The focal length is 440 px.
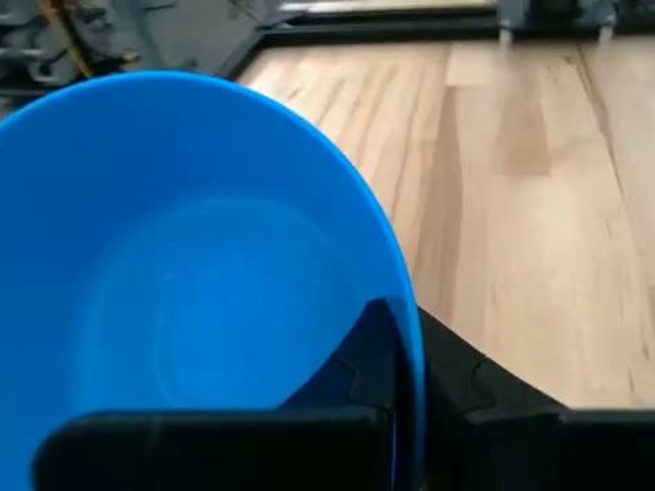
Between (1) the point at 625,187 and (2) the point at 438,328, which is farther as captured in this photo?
(1) the point at 625,187

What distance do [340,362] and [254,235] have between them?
0.07 meters

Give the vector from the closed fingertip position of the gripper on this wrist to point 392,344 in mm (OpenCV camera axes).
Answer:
(-5, -2, -27)

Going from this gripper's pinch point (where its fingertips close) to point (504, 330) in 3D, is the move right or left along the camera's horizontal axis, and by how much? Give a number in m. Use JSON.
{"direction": "right", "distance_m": 0.082}

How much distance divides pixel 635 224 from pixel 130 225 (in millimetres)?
299

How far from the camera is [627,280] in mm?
250

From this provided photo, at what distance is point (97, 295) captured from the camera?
14.9cm

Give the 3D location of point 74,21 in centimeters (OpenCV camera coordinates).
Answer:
(-140.5, -125.0, 254.4)

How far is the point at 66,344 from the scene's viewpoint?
0.14 m

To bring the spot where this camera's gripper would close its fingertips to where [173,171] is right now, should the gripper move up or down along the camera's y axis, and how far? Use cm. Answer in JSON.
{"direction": "up", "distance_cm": 4.2}

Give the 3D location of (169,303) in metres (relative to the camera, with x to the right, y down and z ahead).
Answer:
(-0.051, 0.019, 0.146)

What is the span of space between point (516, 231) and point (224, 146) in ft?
0.75

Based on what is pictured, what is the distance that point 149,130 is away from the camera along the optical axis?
0.12 meters

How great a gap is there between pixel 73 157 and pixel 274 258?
0.204 ft

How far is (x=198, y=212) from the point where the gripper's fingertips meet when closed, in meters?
0.07

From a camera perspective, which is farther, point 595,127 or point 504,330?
point 595,127

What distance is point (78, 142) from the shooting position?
0.12 meters

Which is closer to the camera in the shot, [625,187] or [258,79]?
[625,187]

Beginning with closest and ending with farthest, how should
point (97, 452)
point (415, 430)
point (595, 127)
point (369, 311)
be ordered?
point (97, 452) → point (415, 430) → point (369, 311) → point (595, 127)

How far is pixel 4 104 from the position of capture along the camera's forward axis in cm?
279.7

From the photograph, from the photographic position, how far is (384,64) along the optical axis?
509 millimetres

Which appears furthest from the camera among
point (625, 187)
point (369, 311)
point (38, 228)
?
point (625, 187)

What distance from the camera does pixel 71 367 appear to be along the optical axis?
0.14m

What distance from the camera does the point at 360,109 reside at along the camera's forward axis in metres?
0.44

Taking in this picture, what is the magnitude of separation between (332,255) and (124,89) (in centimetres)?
6.8

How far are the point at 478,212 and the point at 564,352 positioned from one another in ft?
0.39

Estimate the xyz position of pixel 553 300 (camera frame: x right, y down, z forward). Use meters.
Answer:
(0.132, 0.032, 0.248)
